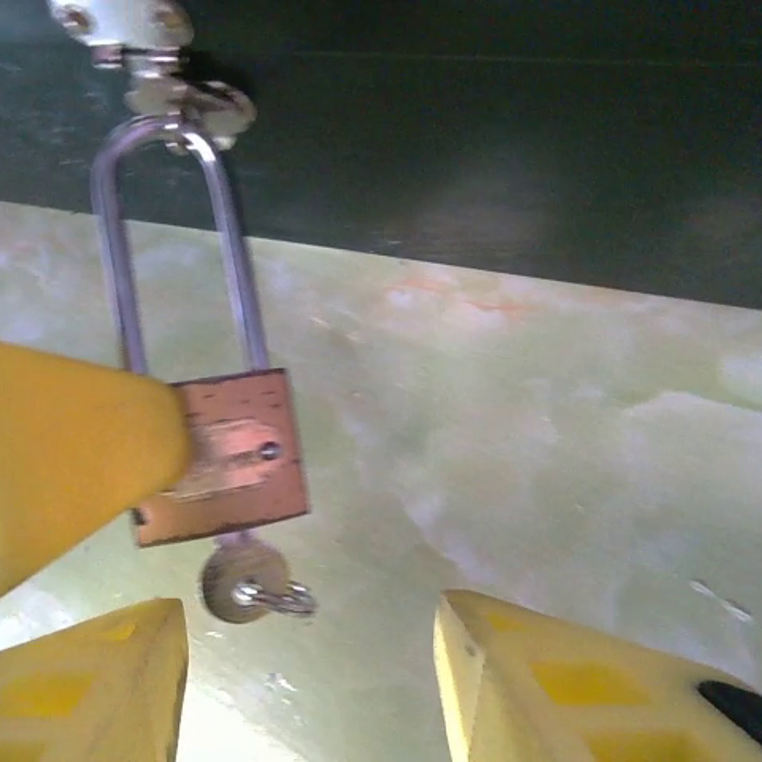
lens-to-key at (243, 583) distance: 11 centimeters
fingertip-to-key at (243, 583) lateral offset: 1 centimeter left
